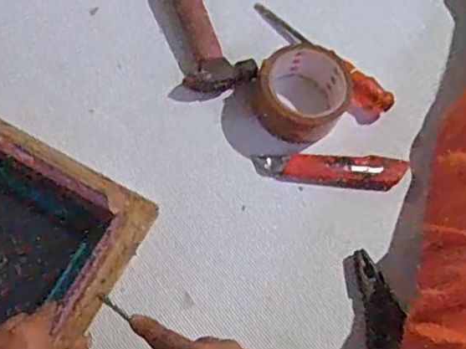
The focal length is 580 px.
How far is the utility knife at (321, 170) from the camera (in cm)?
61.9
